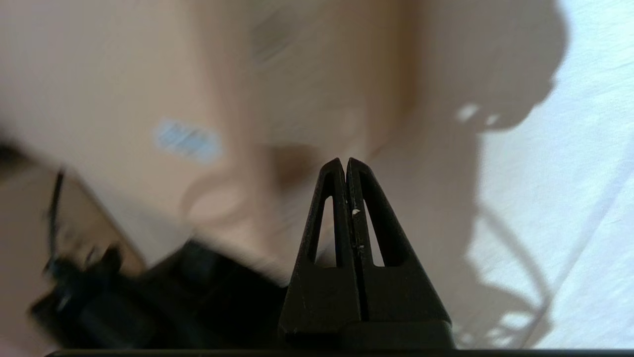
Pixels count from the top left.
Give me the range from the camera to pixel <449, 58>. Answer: That's 20.4 cm.
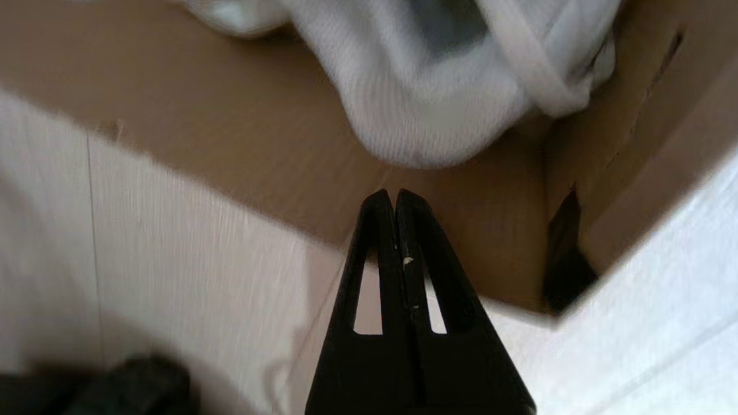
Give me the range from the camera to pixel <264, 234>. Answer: That's 27.2 cm.
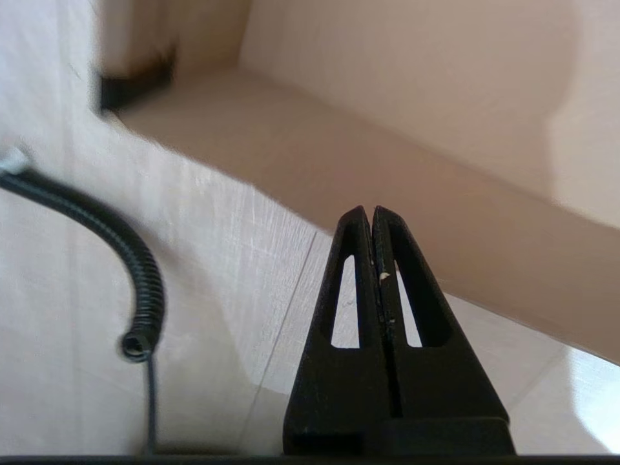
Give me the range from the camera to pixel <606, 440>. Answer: That's 29.4 cm.
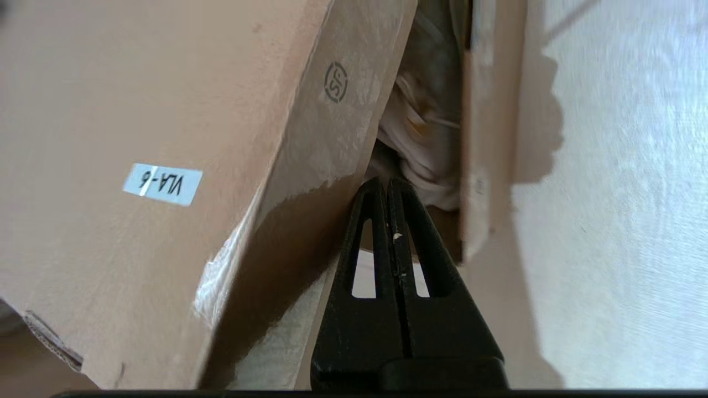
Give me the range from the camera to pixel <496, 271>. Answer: That's 37.4 cm.
